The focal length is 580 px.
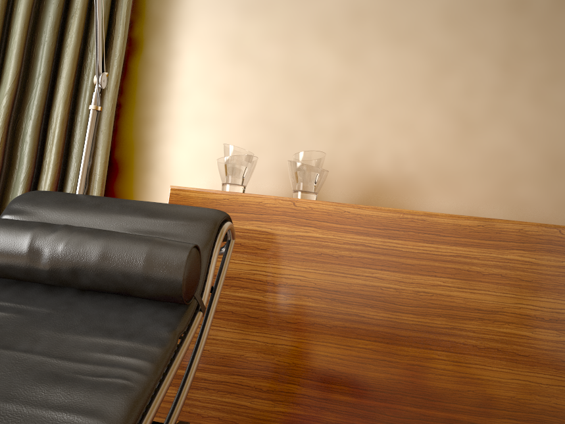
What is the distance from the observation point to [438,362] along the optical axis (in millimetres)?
1860

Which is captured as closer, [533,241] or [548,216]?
[533,241]

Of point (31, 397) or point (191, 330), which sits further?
point (191, 330)

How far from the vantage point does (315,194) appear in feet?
6.89

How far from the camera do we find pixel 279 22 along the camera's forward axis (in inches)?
98.1

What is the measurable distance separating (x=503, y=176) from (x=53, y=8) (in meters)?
1.88

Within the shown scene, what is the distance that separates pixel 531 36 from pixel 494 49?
5.9 inches

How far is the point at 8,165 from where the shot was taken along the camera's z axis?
215cm

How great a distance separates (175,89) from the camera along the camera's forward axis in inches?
99.4

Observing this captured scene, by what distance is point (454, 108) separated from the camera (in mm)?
2363

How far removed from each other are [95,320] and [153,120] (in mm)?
1452

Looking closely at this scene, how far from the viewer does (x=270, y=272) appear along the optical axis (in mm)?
1951

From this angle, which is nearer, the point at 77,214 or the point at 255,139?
the point at 77,214

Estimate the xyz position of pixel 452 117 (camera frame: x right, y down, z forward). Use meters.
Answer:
(0.69, -0.38, 2.36)

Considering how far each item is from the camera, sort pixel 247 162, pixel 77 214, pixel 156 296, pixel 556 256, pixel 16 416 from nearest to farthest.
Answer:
pixel 16 416 → pixel 156 296 → pixel 77 214 → pixel 556 256 → pixel 247 162

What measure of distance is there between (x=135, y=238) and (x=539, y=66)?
1.84 meters

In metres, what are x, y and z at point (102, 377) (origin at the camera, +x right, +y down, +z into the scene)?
(-0.33, 0.30, 1.08)

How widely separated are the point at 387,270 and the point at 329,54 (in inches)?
40.4

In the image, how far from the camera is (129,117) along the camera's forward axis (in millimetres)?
2539

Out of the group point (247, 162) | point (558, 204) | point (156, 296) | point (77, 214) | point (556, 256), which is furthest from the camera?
point (558, 204)

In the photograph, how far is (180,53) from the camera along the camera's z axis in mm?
2538

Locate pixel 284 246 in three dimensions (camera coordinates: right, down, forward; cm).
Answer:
(1, 11, 195)

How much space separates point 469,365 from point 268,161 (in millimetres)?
1098
